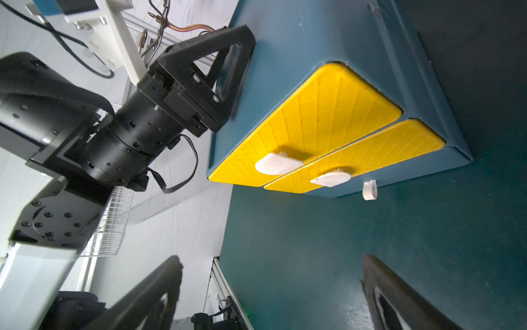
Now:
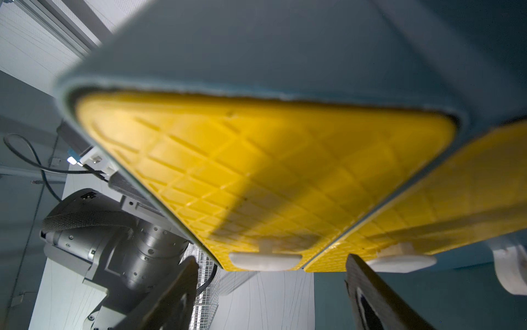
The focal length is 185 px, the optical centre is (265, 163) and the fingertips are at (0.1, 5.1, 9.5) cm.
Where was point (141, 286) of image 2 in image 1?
[112, 178]
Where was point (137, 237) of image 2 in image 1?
[120, 127]
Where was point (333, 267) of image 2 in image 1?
[291, 183]
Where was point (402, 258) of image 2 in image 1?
[339, 174]
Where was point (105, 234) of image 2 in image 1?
[74, 117]
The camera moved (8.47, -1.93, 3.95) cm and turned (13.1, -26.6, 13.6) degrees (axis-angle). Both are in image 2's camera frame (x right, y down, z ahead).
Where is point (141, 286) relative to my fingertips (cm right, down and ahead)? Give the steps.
Match in image 1: (112, 178)
Lens distortion: small
Without the rotation = (112, 178) rotated by (-13.1, 26.6, -13.6) degrees = (228, 236)
Parallax in x = 228 - 141 = 87 px
Pixels from centre = 228 - 265 = -37 px
Depth = (focal length · move right - pixels from centre · move ahead) / parallax = (185 · 8.47 - (-37) · 3.95) / 87 = (1566.95 - (-146.15)) / 87 = 1713.1 / 87 = 19.7 cm
Right of the camera ≈ -13.3 cm
Down from the camera ≈ 12.2 cm
From the fingertips = (right, down, depth) - fingertips = (-13.3, 12.2, 19.7) - (0.1, 5.1, 9.5) = (-13.4, 7.1, 10.2) cm
Is that point where the fingertips would close? no
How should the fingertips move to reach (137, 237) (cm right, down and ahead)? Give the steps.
Match in image 1: (120, 127)
Lens distortion: small
Without the rotation = (120, 127) rotated by (-13.1, 26.6, -13.6) degrees = (228, 192)
Parallax in x = 228 - 137 = 91 px
Pixels from centre = 228 - 265 = -37 px
Depth = (focal length · move right - pixels from centre · move ahead) / parallax = (185 · 8.47 - (-37) · 3.95) / 91 = (1566.95 - (-146.15)) / 91 = 1713.1 / 91 = 18.8 cm
Right of the camera ≈ -13.0 cm
Down from the camera ≈ 7.1 cm
From the fingertips = (right, down, depth) - fingertips = (-13.0, 7.1, 18.8) - (0.1, 5.1, 9.5) = (-13.1, 2.0, 9.3) cm
Is that point where the fingertips would close? no
